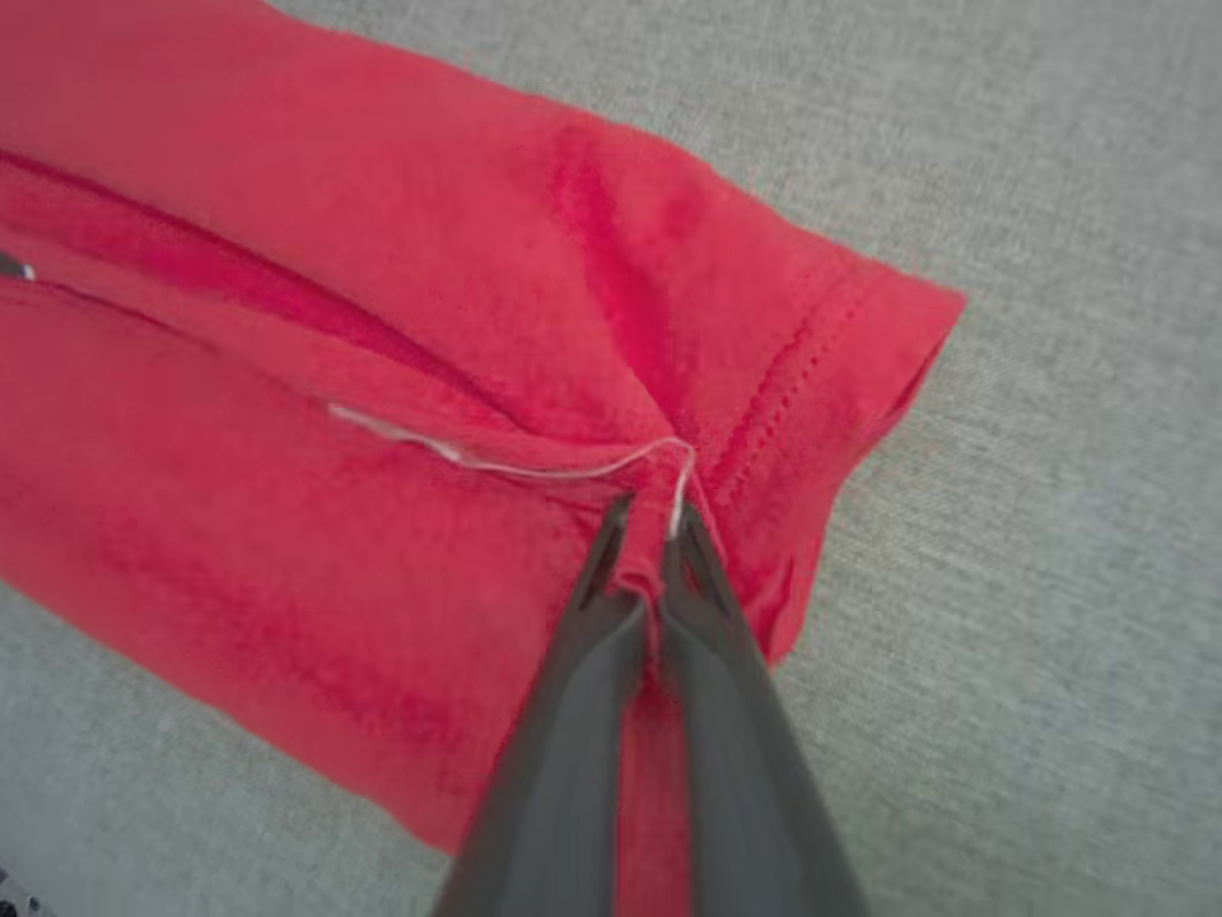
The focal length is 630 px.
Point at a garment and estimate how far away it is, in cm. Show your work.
Pixel: (259, 422)
Opposite edges: (132, 657), (440, 63)
Span in the image = sqrt((440 - 132)^2 + (657 - 63)^2) = 669 px
Real span: about 13.9 cm
Distance = focal length * real span / span in the image = 630 * 13.9 / 669 = 13.1 cm
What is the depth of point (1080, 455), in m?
0.109
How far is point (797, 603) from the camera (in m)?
0.107
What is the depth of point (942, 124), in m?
0.123
